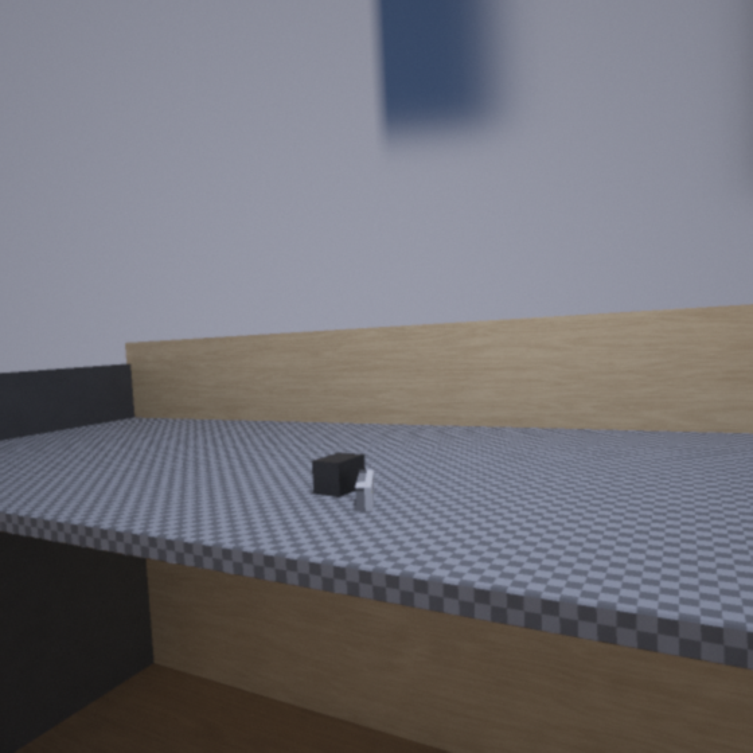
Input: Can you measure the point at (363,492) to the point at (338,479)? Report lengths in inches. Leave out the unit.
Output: 3
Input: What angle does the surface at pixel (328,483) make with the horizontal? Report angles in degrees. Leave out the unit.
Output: 90
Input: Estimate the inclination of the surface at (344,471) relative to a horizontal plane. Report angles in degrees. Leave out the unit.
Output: 90
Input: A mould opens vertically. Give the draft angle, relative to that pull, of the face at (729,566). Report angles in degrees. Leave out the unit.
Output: 90
